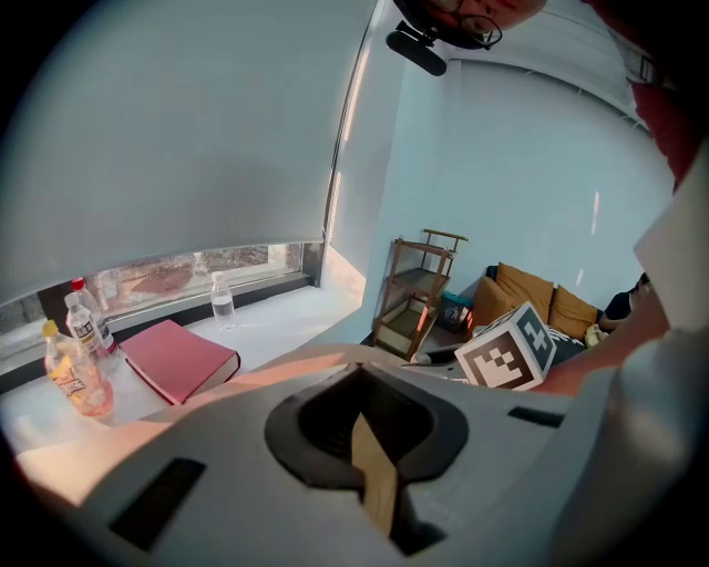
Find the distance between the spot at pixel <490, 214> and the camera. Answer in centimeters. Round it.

114 cm

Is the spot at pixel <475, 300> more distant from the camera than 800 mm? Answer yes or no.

yes

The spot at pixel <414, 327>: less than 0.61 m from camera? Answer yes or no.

no

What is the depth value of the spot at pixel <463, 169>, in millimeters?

1141 mm

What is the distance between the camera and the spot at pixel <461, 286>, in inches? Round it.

55 in

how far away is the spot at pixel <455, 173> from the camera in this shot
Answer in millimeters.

1181 mm

